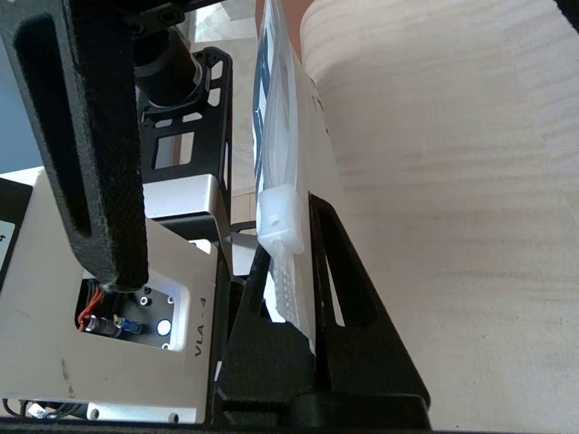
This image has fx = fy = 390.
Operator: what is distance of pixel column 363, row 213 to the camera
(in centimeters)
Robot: Maybe 22.3 cm.
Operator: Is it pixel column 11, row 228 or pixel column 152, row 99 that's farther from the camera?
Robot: It's pixel column 152, row 99.
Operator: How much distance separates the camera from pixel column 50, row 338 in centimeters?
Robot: 22.4 cm, roughly.
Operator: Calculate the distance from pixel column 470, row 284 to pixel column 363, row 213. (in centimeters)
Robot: Roughly 6.5 cm in a straight line.
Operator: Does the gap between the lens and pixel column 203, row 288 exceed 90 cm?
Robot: no
